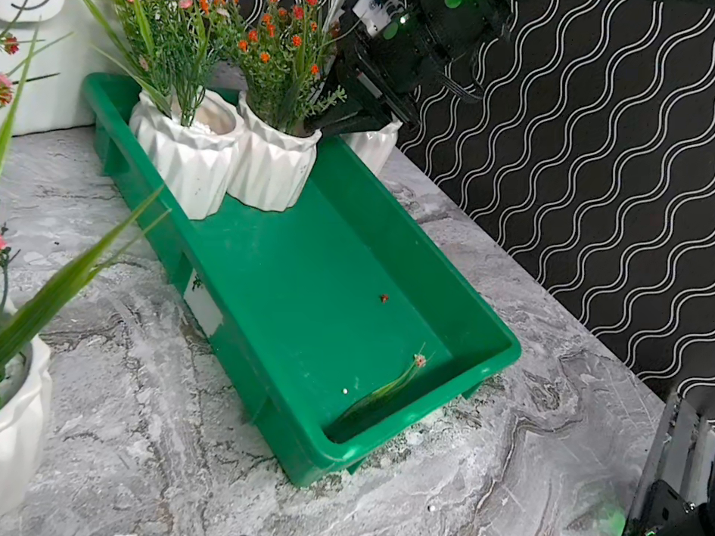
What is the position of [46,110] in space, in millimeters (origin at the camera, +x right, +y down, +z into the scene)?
(-254, -120, 440)

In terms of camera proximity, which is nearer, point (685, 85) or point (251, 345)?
point (251, 345)

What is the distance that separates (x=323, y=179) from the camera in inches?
23.38

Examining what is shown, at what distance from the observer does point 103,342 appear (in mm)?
345

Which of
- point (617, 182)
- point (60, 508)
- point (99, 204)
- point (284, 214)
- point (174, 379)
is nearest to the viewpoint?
point (60, 508)

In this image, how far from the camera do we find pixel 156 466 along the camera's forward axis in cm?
30.2

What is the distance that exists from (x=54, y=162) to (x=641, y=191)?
2.104 feet

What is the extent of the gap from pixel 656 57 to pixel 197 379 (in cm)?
60.1

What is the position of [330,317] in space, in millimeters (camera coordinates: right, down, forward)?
(-24, 42, 456)

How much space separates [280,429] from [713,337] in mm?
578

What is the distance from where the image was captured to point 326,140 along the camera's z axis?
58.5 cm

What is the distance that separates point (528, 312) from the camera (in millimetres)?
628

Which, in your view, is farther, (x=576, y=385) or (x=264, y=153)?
(x=576, y=385)

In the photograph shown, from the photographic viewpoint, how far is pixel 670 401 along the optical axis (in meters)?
0.634

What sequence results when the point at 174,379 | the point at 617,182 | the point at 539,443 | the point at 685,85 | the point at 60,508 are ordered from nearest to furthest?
the point at 60,508 → the point at 174,379 → the point at 539,443 → the point at 685,85 → the point at 617,182

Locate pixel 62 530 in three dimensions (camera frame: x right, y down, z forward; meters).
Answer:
(-0.149, 0.125, 0.261)

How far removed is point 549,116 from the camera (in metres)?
0.690

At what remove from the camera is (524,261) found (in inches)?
30.17

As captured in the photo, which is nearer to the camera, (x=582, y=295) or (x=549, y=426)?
(x=549, y=426)

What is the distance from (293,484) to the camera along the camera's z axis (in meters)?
0.330

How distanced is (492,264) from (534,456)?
0.278m

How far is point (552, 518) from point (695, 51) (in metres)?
0.501

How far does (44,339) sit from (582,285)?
0.645 metres
